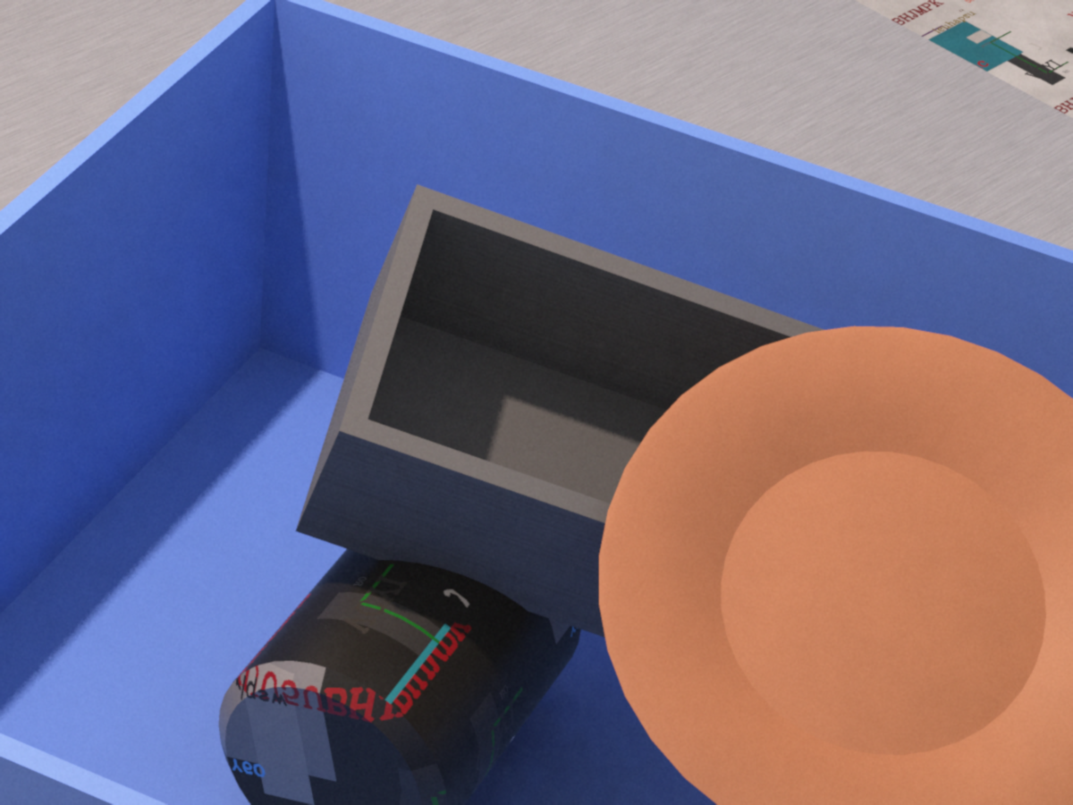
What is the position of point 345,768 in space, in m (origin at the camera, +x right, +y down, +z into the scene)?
(-0.063, 0.120, 1.029)

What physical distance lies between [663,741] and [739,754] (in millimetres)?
24

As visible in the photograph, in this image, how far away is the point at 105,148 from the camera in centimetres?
110.0

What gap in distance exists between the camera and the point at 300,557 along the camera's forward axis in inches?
46.76

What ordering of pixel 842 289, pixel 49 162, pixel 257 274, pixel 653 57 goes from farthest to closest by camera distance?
pixel 653 57 → pixel 49 162 → pixel 257 274 → pixel 842 289

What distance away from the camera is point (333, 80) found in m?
1.195

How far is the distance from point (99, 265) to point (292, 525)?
5.44 inches

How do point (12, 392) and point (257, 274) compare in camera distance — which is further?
point (257, 274)

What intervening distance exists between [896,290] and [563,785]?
0.215m

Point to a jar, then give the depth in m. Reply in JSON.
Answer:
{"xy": [388, 689], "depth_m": 1.015}

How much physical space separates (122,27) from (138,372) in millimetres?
339

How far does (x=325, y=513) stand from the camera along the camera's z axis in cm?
104.7

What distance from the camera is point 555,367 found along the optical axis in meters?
1.117

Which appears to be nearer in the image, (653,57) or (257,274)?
(257,274)

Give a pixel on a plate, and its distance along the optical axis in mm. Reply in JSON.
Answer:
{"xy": [852, 576], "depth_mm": 1012}

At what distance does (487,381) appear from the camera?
1.109 meters

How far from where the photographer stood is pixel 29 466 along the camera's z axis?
112.9cm

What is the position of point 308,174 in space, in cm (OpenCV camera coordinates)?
(-8.9, -8.9, 122.6)

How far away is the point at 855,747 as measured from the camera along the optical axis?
3.238ft
